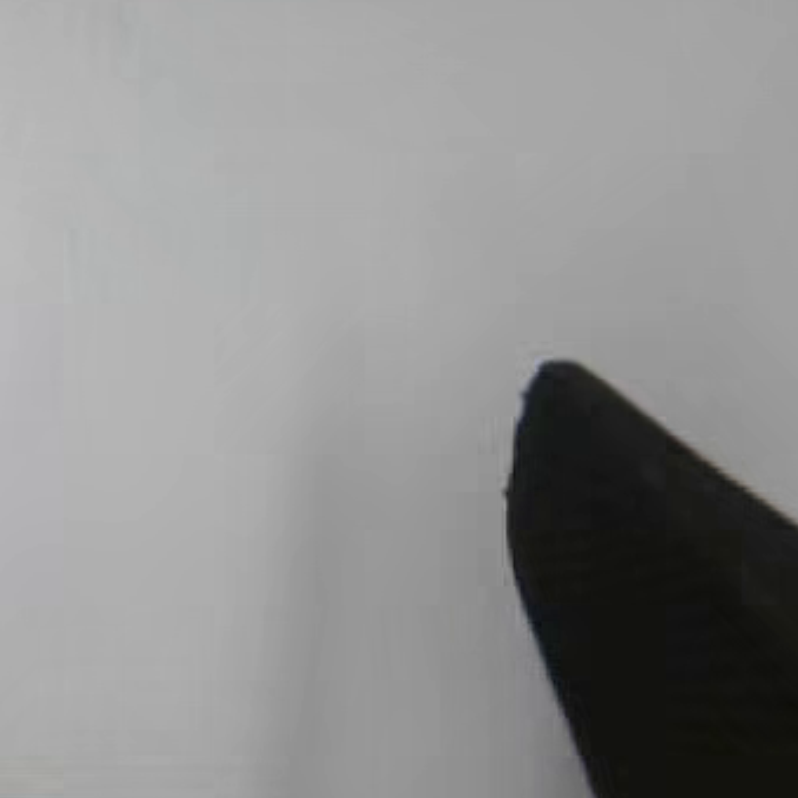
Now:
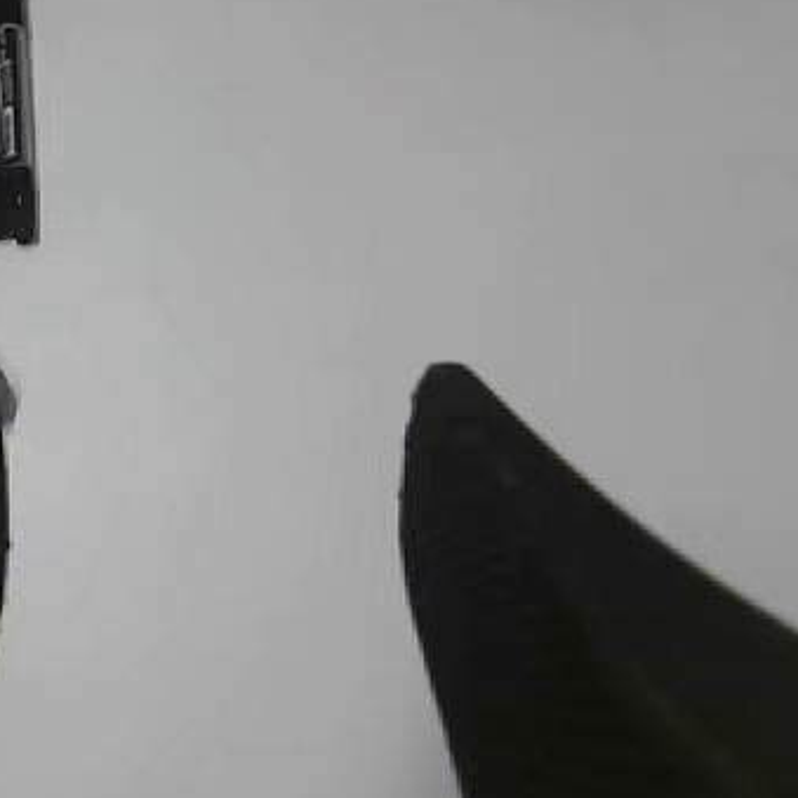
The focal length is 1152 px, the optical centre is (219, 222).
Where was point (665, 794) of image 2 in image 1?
on the gripper
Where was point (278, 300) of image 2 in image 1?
[70, 175]
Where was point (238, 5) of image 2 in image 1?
out of view
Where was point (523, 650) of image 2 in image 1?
on the gripper
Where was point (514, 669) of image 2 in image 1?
on the gripper
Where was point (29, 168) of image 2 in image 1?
out of view
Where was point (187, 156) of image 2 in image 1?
out of view
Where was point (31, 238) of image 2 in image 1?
out of view
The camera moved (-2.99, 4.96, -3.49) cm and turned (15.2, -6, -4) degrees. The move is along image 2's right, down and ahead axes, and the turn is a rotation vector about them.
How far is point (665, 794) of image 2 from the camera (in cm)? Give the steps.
Match in image 1: it moves with the camera, so can't triangulate
Estimated depth ≈ 6.0 cm
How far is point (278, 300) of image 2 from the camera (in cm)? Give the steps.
Match in image 1: (70, 175)
Lens distortion: small
With the camera's turn undone = (70, 175) rotated by (-15.2, 6, 4) degrees = (183, 478)
Disparity in y = 478 − 300 = 178 px
Pixels from centre = 478 − 222 = 256 px
Depth = (focal length × move down − pixels from centre × move ahead) / disparity = (1152 × 4.96 − 256 × (-3.49)) / 178 = (5713.92 − (-893.44)) / 178 = 6607.36 / 178 = 37.1 cm
